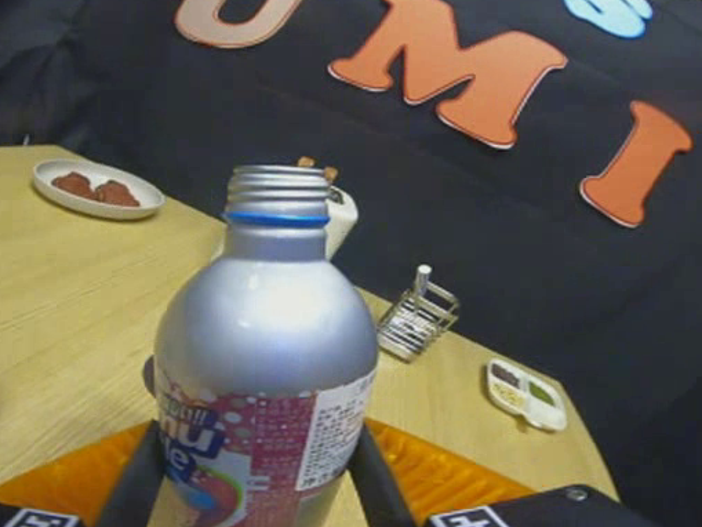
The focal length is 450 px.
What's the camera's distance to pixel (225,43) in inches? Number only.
30.8
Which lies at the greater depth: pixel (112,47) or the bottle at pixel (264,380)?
pixel (112,47)
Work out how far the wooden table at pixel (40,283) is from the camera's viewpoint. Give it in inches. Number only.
13.4
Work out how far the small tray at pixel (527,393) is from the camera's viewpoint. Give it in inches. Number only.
24.4
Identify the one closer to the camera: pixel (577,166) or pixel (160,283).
pixel (160,283)
